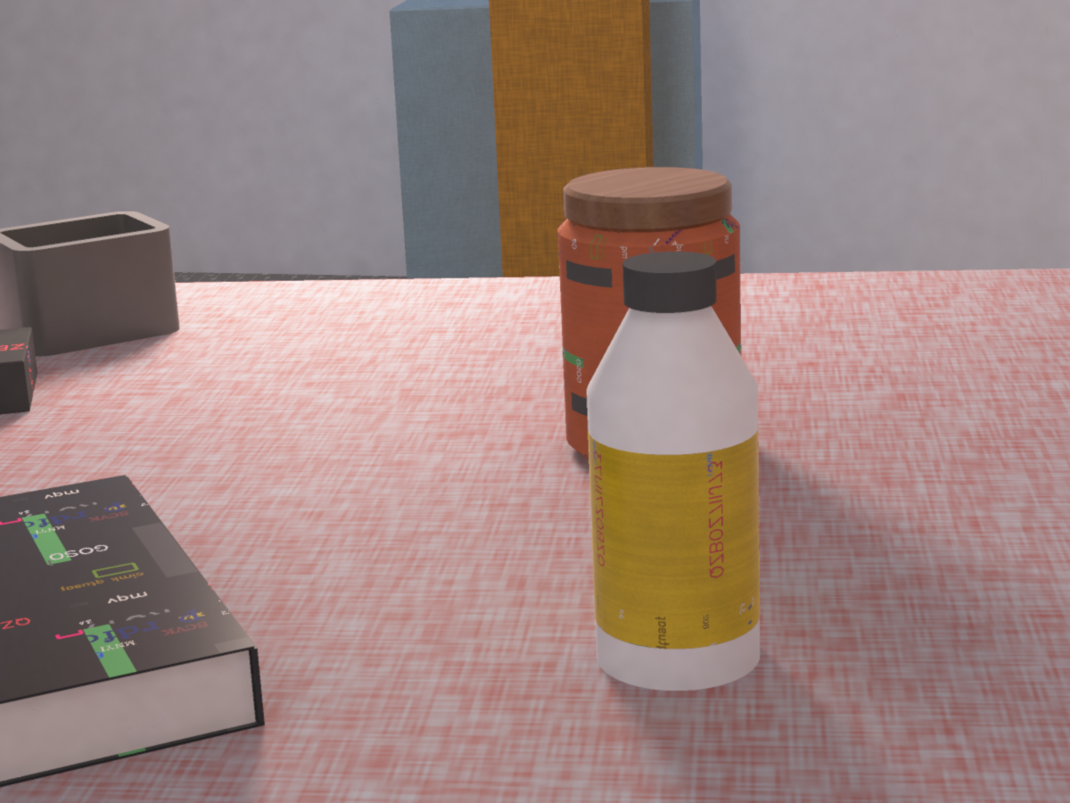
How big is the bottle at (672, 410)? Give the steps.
Real size: about 14.3 cm
Endpoints: (669, 251), (678, 689)
Size in the image = sqrt((678 - 669)^2 + (689 - 251)^2) = 438 px
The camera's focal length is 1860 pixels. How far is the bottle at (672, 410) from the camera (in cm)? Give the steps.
Distance = focal length * real size / size in the image = 1860 * 14.3 / 438 = 60.7 cm
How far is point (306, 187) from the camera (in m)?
4.371
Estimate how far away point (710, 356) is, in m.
0.591
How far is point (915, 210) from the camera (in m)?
4.032
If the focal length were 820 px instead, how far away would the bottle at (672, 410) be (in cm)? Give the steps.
Distance = focal length * real size / size in the image = 820 * 14.3 / 438 = 26.8 cm
